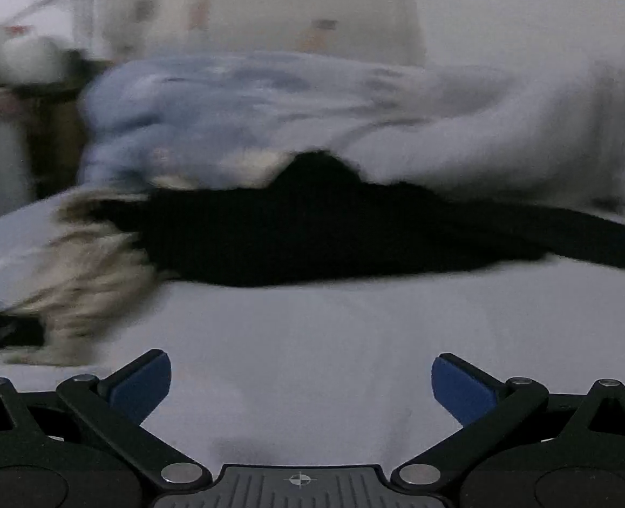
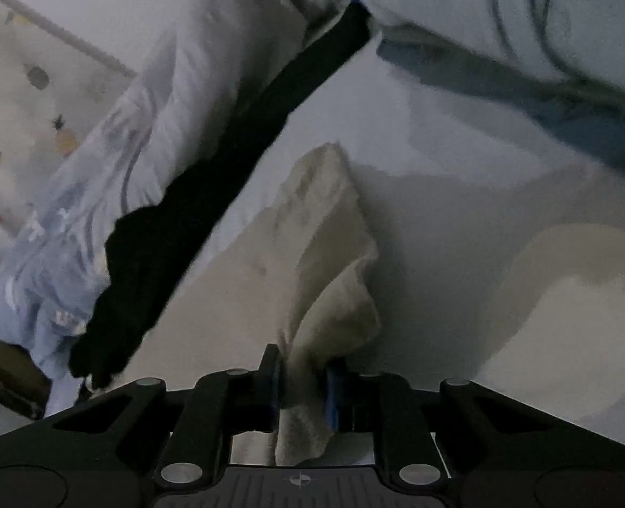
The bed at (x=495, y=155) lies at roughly 23.6 cm from the camera.
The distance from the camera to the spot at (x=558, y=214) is 18.1 cm.
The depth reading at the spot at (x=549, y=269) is 17.1 cm.
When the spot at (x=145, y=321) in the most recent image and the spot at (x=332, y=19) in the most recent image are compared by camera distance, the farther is the spot at (x=332, y=19) in the most recent image.
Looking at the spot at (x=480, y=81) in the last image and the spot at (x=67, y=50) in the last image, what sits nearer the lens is the spot at (x=480, y=81) in the last image.
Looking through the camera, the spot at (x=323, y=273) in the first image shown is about 40.3 cm away.
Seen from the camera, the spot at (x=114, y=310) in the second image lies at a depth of 59.5 cm.
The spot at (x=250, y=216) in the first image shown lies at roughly 45.9 cm from the camera.
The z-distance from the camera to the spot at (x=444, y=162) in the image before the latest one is 59.3 cm.
